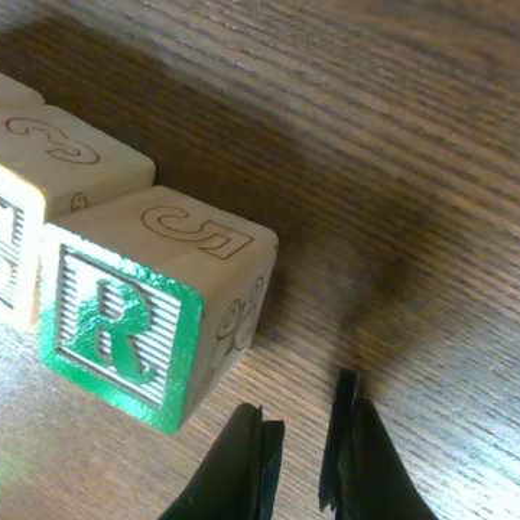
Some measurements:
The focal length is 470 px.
If the picture stays fixed, which way must the frame move to put the cube at (16, 166) in the centre, right or left?
A. left
B. right
Answer: A. left
Treating the picture as a map oriented with north at the top, which is further south: the cube at (16, 166) or the block at (158, 262)?
A. the block
B. the cube
Answer: A. the block
If the photo is cropped starting at the upper edge, would the cube at (16, 166) be removed before the block at (158, 262)?
A. no
B. yes
Answer: B. yes
Would the horizontal pixel coordinate of the centre be larger than that of the cube at (16, 166)?
A. yes
B. no
Answer: A. yes
